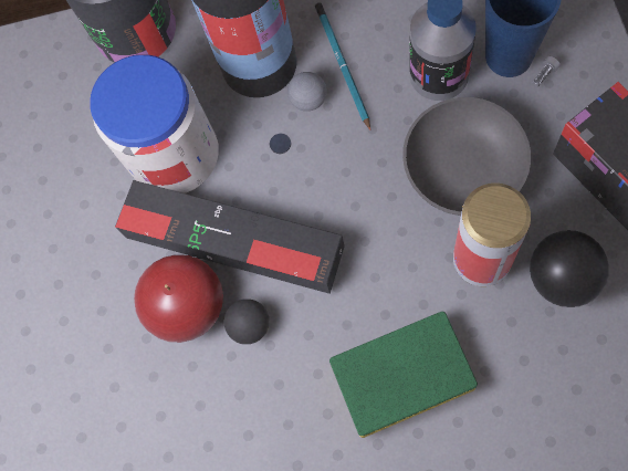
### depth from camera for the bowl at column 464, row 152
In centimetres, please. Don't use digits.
eighty-four centimetres

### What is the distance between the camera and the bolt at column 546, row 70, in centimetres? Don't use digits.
eighty-four centimetres

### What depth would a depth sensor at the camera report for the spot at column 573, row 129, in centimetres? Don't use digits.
seventy-six centimetres

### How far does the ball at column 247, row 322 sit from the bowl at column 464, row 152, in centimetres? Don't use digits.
twenty-six centimetres

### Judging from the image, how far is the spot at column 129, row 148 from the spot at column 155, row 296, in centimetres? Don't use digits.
thirteen centimetres

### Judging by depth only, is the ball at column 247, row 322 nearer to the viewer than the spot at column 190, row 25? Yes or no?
yes

